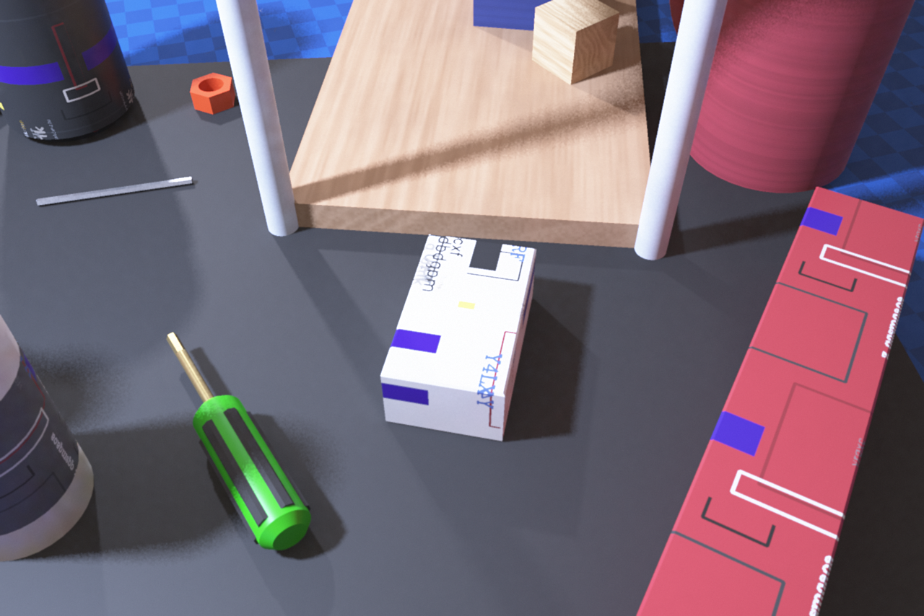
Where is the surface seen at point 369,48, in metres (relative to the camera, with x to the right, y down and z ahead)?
(-0.048, -0.135, 0.441)

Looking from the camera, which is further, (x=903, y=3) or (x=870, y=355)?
(x=903, y=3)

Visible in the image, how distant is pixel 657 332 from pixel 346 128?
173 mm

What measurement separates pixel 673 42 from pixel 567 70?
0.299ft

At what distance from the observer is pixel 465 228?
0.359 meters

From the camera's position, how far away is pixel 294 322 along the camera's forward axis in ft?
1.080

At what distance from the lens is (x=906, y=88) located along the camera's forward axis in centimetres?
44.3

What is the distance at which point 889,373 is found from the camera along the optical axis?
1.024 ft

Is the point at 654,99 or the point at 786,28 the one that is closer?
the point at 786,28

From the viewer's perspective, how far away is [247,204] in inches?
14.85

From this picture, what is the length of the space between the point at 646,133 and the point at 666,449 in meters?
0.165

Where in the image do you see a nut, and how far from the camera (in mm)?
[213, 93], 418 mm

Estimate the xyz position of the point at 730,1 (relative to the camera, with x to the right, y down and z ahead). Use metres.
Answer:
(0.109, -0.124, 0.342)

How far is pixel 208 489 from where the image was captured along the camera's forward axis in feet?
0.917

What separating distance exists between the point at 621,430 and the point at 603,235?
0.308 ft

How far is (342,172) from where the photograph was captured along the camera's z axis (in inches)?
14.61

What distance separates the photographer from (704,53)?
0.282 m

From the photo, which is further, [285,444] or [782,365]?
[285,444]
